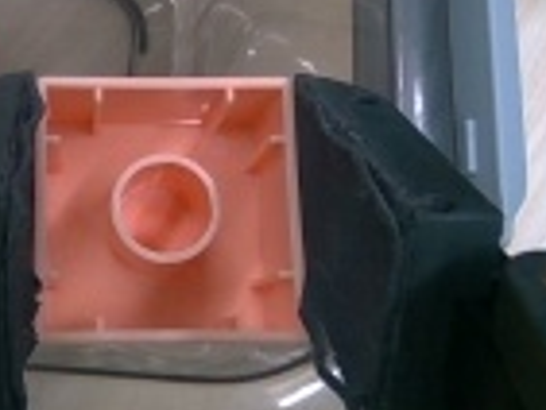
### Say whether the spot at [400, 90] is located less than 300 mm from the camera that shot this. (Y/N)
Y

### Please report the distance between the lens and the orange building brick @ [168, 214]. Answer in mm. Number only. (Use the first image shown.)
111

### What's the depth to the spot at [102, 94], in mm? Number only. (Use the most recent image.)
106

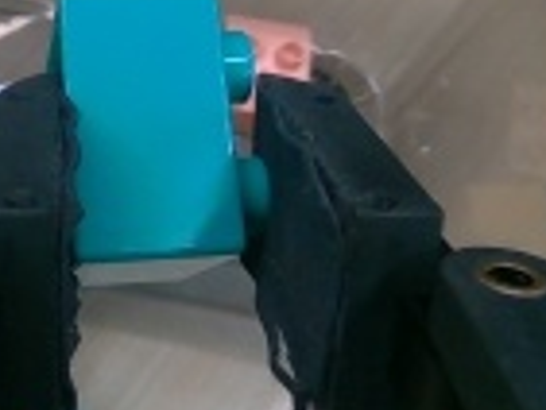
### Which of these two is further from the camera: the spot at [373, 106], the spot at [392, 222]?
spot at [373, 106]

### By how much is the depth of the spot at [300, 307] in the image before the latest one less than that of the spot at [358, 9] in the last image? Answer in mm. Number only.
232

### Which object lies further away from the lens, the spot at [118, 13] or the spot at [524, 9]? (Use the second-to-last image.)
spot at [524, 9]

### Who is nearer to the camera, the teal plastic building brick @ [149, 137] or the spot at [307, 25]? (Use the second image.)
teal plastic building brick @ [149, 137]

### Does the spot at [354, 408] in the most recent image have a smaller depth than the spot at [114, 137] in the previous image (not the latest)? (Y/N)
Y

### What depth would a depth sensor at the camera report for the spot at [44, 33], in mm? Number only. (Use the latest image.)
319

